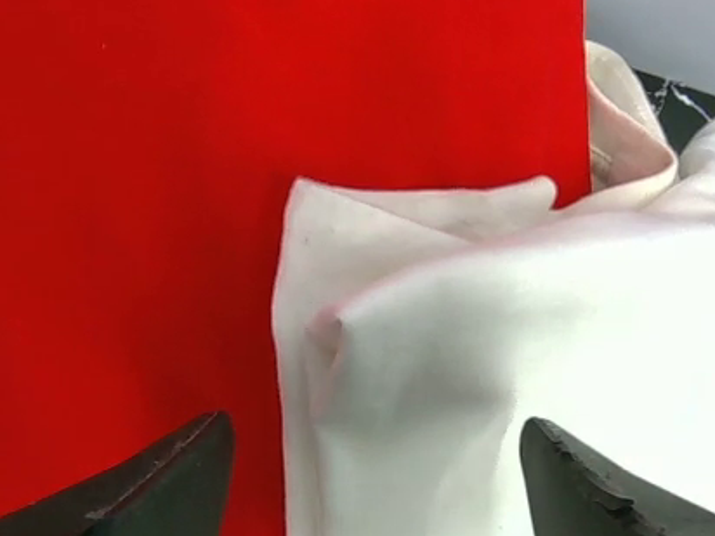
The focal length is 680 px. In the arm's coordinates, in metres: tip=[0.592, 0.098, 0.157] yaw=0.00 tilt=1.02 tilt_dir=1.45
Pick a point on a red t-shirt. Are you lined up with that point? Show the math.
Red t-shirt: at (75, 118)
Where the gripper would land, going straight down: (361, 439)
Gap right in the picture ≈ -0.071 m
Gap up in the picture ≈ 0.074 m
Picture right, in the arm's axes = (cos(yaw), sin(yaw)) = (cos(0.00), sin(0.00)) = (1.000, 0.000)
Picture up, in the arm's axes = (-sin(yaw), cos(yaw)) = (0.000, 1.000)
Move = gap right · picture right + gap up · picture up = -0.071 · (1.000, 0.000) + 0.074 · (0.000, 1.000) = (-0.071, 0.074) m
Goal = tip + move = (0.592, 0.098) + (-0.071, 0.074) = (0.521, 0.172) m
Distance to move = √((-0.071)² + 0.074²) = 0.103 m
Lined up (within 0.02 m)? 0.103 ≥ 0.02, so no
